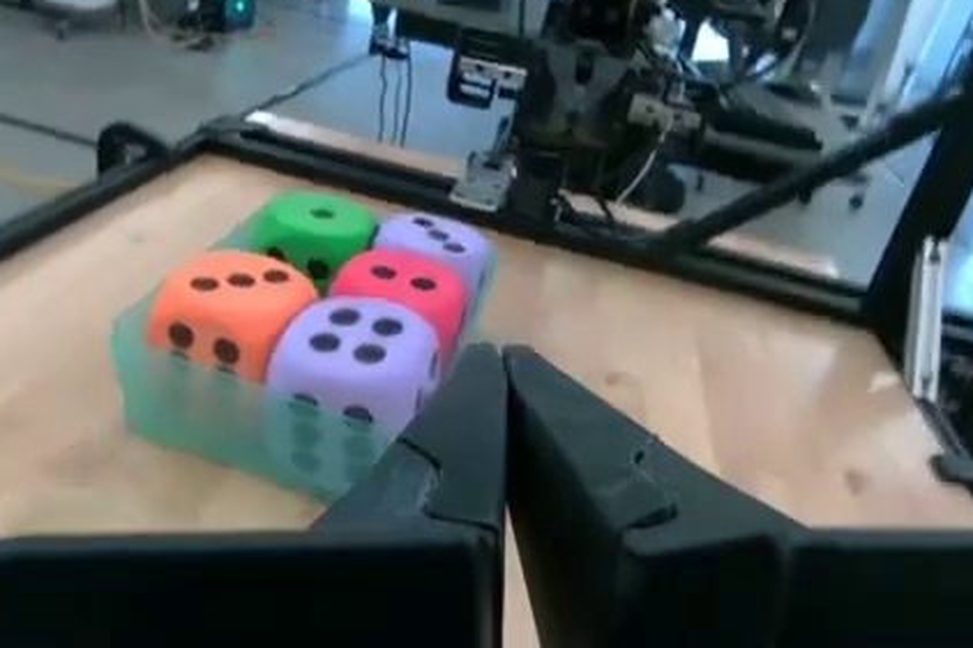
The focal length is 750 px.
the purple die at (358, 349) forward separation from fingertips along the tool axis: 252 millimeters.
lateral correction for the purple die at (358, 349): Left.
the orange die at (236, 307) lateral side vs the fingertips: Left.
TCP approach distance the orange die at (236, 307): 281 millimeters.
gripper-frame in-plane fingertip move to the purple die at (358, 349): Left 49 millimeters, then down 131 millimeters.
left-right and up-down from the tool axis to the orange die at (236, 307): Left 119 millimeters, then down 121 millimeters.
